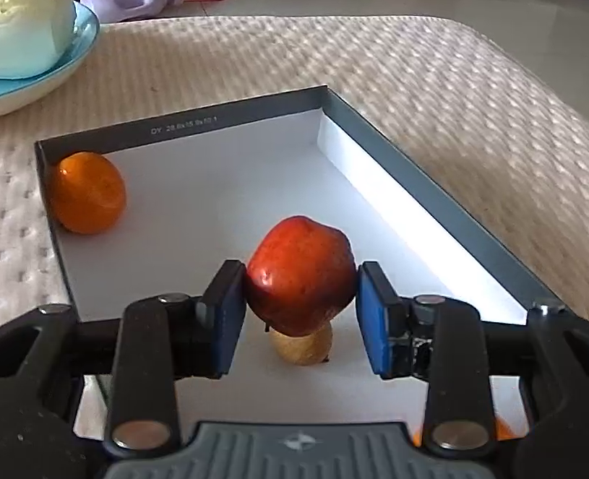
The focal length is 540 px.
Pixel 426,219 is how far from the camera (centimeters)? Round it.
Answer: 26cm.
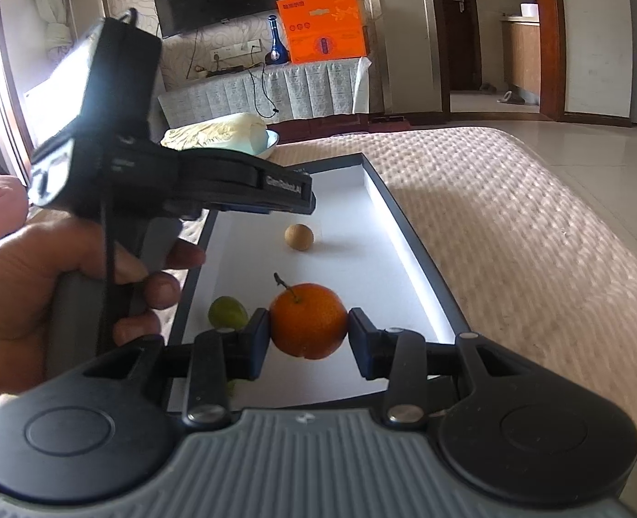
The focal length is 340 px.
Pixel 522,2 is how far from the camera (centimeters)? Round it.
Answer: 216cm.
